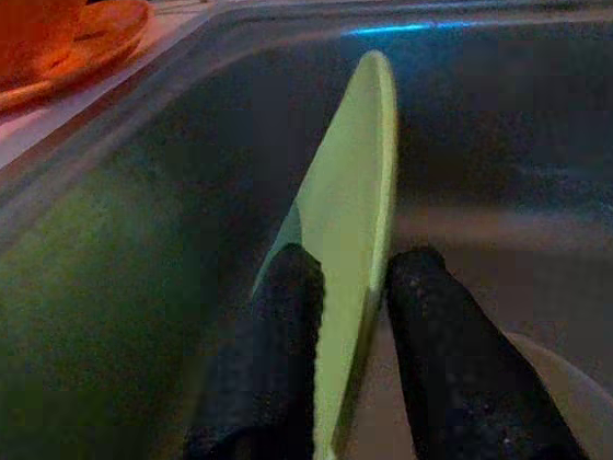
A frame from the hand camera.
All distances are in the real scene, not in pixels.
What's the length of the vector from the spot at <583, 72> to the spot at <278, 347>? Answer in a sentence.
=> Measured point to point, the spot at <583, 72> and the spot at <278, 347> are 0.296 m apart.
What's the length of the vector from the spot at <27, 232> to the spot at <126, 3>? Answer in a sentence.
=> Measured point to point, the spot at <27, 232> and the spot at <126, 3> are 0.244 m apart.
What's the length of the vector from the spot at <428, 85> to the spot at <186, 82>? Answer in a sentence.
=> Measured point to point, the spot at <428, 85> and the spot at <186, 82> are 0.161 m apart.
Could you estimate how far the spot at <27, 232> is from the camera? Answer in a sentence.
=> In camera coordinates, the spot at <27, 232> has a depth of 0.177 m.
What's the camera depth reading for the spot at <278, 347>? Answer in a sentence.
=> As far as I can tell, the spot at <278, 347> is 0.066 m from the camera.
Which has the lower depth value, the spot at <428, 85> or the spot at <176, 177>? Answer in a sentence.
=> In the depth comparison of the spot at <428, 85> and the spot at <176, 177>, the closer one is the spot at <176, 177>.
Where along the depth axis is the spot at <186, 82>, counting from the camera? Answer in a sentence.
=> The spot at <186, 82> lies at roughly 0.266 m from the camera.
